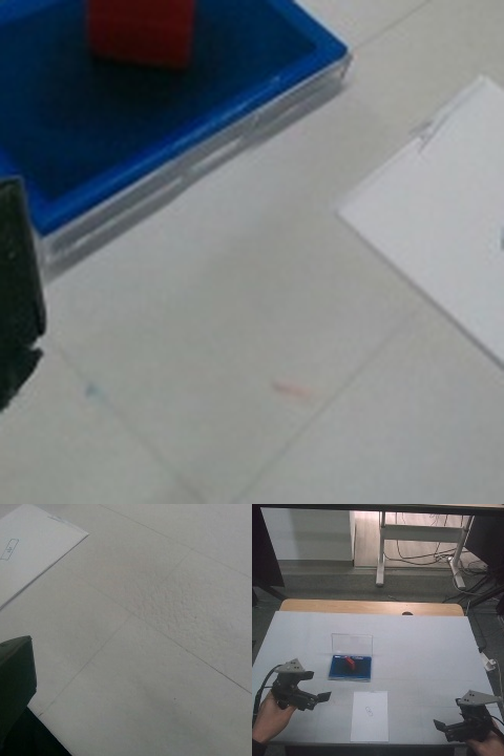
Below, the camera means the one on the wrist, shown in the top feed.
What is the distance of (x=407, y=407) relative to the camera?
0.201 meters

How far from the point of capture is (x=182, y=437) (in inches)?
7.36

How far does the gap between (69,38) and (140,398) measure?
125mm

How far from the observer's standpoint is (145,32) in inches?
8.71

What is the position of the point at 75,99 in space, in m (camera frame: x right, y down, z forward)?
(-0.056, -0.049, 0.221)

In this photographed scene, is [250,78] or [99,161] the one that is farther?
[250,78]

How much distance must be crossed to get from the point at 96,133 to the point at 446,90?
14.6 centimetres

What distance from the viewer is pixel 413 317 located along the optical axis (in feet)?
0.713

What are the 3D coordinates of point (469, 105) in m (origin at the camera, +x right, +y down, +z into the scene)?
(0.090, -0.061, 0.271)

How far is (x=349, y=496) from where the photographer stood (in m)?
0.185

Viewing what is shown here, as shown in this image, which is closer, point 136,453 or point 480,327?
point 136,453

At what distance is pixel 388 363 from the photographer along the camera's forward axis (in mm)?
207

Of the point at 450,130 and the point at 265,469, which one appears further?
the point at 450,130

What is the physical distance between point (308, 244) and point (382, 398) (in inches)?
2.24

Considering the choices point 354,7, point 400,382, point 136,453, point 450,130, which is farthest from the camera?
point 354,7

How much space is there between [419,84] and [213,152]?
0.098 metres

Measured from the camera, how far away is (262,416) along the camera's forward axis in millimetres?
194

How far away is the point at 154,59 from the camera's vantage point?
9.08 inches

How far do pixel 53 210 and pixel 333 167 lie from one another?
9.9 cm

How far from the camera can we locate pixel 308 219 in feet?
0.756

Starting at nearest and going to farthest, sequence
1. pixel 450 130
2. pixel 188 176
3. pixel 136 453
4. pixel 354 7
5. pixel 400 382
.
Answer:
1. pixel 136 453
2. pixel 400 382
3. pixel 188 176
4. pixel 450 130
5. pixel 354 7

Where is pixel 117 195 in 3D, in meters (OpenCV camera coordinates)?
(-0.040, -0.017, 0.208)

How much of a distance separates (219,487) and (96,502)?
3.2cm
